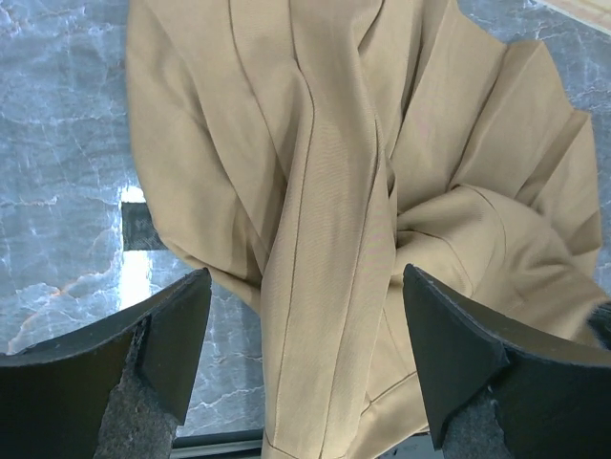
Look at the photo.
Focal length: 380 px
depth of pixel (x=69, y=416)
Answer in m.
Pixel (x=69, y=416) appears at a camera distance of 0.063 m.
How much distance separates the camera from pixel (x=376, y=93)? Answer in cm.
Looking through the camera, pixel (x=376, y=93) is about 28.7 cm away.
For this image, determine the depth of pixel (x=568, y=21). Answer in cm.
The camera is separated from pixel (x=568, y=21) by 36.9 cm.
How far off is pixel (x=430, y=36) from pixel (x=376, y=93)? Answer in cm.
The Euclidean distance from pixel (x=376, y=93) to pixel (x=430, y=36) measures 8.3 cm.
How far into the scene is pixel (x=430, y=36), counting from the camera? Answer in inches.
Pixel (x=430, y=36) is at a depth of 12.4 in.
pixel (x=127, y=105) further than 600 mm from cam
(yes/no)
no
